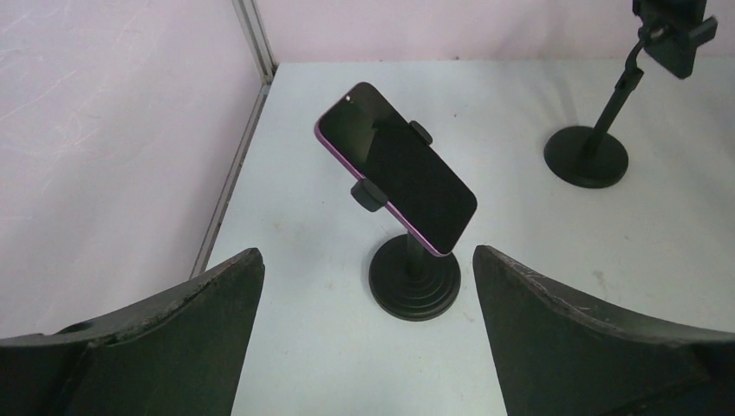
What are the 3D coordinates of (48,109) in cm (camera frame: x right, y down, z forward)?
(-28.5, -8.8, 32.7)

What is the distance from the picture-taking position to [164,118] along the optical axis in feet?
1.566

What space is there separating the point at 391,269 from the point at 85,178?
13.29 inches

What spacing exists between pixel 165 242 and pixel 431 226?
1.216 ft

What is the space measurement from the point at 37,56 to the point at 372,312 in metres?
0.405

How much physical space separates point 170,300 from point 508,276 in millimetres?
93

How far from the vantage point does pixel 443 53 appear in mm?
711

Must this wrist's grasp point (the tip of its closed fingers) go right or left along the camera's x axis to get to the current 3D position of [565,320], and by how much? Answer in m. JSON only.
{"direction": "right", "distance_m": 0.044}

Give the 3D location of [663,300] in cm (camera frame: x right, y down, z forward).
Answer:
(33.9, 10.6, 42.6)

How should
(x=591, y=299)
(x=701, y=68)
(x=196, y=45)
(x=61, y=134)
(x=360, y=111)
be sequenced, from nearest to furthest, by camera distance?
(x=591, y=299), (x=360, y=111), (x=61, y=134), (x=196, y=45), (x=701, y=68)

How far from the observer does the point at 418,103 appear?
0.647m

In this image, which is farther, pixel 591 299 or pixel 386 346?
pixel 386 346

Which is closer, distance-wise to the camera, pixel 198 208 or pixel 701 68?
pixel 198 208

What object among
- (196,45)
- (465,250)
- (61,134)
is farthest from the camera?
(196,45)

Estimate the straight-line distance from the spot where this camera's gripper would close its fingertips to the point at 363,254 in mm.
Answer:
343

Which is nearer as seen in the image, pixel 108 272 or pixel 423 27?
pixel 108 272

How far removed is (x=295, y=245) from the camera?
19.93 inches

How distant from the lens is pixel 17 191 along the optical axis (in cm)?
30.3

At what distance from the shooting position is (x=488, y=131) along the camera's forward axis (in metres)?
0.597

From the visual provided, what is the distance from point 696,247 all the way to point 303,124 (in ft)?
1.914

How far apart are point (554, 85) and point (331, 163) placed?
41.4 centimetres

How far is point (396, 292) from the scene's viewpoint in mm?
442

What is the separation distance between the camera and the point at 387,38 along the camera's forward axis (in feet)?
2.293

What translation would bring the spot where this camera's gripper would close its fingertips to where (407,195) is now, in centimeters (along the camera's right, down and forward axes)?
(3.2, -2.8, 14.5)

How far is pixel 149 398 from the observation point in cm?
7.5

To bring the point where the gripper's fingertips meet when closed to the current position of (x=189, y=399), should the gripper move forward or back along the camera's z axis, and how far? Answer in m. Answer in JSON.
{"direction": "back", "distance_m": 0.059}

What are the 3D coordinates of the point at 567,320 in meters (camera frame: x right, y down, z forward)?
(0.041, 0.023, 0.077)
